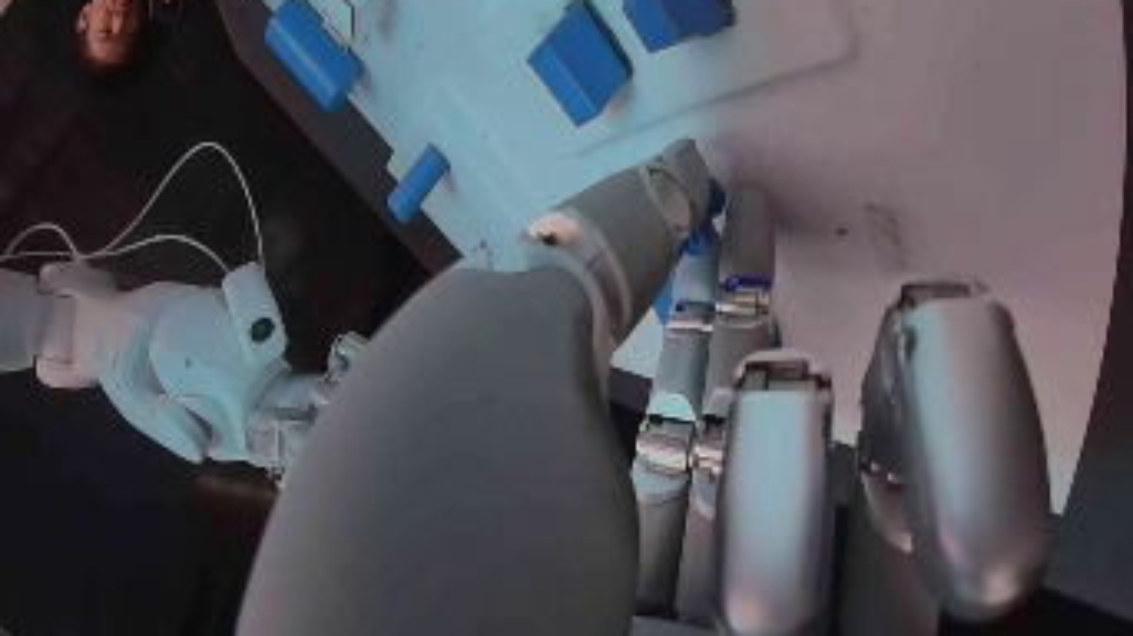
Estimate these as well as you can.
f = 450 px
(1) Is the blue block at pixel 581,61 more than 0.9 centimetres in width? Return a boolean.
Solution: True
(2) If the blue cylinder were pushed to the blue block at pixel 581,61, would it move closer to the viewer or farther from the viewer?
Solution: Closer
